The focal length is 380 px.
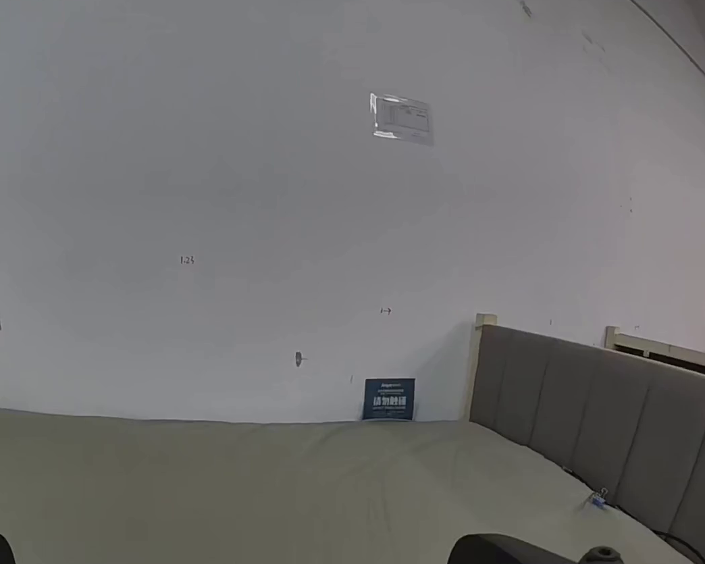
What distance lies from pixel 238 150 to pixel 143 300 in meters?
0.53

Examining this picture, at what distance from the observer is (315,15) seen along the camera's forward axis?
45.57 inches

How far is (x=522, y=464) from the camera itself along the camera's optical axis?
791mm

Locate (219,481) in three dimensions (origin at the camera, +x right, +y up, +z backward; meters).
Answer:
(-0.241, -0.382, -0.634)

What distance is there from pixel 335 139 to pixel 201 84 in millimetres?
444

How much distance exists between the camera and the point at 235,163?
1.07 m

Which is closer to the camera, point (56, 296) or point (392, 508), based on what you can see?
point (392, 508)

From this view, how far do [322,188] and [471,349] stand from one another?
0.71 metres

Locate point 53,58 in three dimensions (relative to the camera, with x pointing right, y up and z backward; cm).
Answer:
(-88.8, 81.0, -87.3)

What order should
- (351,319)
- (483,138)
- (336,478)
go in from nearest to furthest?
(336,478) < (351,319) < (483,138)

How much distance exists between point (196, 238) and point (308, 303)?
1.242 feet

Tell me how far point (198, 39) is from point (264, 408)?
1.20 m

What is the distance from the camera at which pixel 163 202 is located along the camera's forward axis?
998 mm

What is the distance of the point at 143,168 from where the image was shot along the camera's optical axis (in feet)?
3.21

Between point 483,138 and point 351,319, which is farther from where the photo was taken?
point 483,138

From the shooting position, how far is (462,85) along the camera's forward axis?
132.7 cm

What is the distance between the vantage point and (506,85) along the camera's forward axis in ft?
4.60

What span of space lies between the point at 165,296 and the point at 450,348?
92.6cm

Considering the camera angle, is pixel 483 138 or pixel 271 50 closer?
pixel 271 50

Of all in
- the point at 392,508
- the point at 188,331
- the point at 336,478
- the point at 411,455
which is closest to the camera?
the point at 392,508

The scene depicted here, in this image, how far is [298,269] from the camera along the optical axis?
44.17 inches

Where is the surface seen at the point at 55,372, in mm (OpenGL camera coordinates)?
(-870, -249, -871)

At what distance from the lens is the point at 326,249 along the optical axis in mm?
1151
